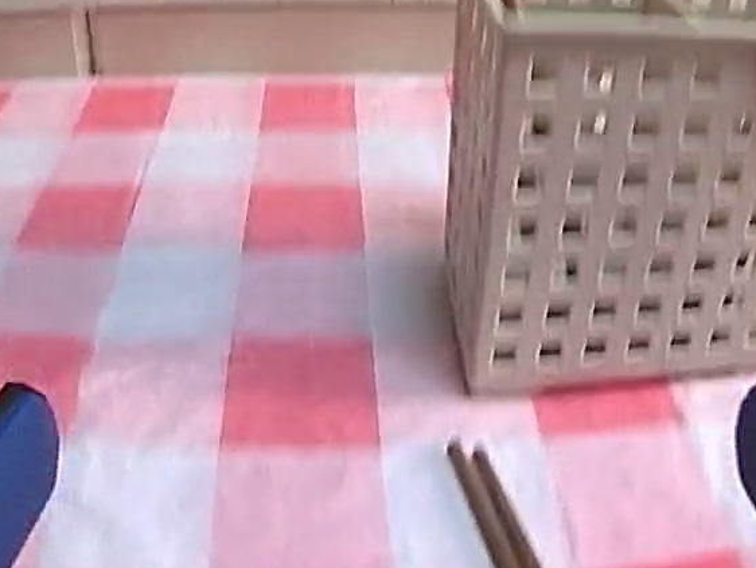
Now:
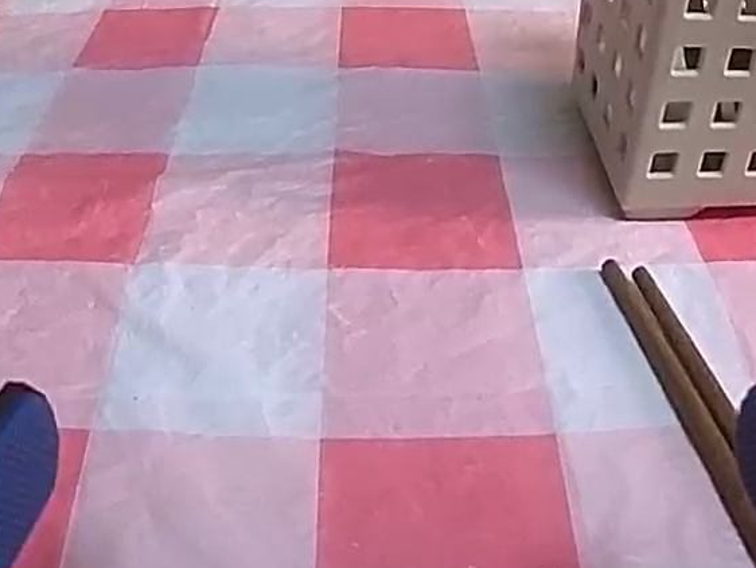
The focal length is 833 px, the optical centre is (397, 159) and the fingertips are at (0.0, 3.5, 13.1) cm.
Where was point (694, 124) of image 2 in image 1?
[528, 324]
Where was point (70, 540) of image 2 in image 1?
out of view
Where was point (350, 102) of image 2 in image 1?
[249, 287]
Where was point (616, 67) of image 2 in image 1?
[465, 270]
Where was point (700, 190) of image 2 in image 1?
[540, 375]
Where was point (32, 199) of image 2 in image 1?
out of view
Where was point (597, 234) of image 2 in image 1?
[449, 414]
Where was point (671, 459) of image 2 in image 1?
out of view
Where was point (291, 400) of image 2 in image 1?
[184, 562]
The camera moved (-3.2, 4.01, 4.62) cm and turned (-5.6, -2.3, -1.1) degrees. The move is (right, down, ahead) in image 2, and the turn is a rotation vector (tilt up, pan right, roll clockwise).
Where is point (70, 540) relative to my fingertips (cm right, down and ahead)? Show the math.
Same point in image 1: out of view, so can't triangulate
Depth by eye ~ 15.9 cm
Right of the camera ~ -7.2 cm
Down from the camera ~ 8.4 cm
From the fingertips = (right, down, depth) - fingertips = (-7.2, 8.4, 15.9) - (0.0, 3.5, 13.1) = (-7.2, 4.9, 2.8) cm
If I closed now, would that point be between the fingertips? no
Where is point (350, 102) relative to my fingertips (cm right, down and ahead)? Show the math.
Same point in image 1: (249, 287)
Lens distortion: small
Without the rotation = (249, 287) rotated by (5.6, 2.3, 1.1) degrees = (283, 202)
Parallax in y = 202 - 102 = 100 px
Pixels from centre = 202 - 159 = 43 px
Depth = (focal length * move down - pixels from centre * move ahead) / parallax = (833 * 4.01 - 43 * 4.62) / 100 = (3340.33 - 198.66) / 100 = 3141.67 / 100 = 31.4 cm
Right of the camera = (x - centre x) * depth / focal length = (350 - 397) * 31.4 / 833 = -1.8 cm
Down from the camera = (y - centre y) * depth / focal length = (102 - 159) * 31.4 / 833 = -2.1 cm
From the fingertips = (right, down, depth) - fingertips = (-1.8, -2.1, 31.4) - (0.0, 3.5, 13.1) = (-1.8, -5.6, 18.3) cm
If I closed now, would that point be between the fingertips? no
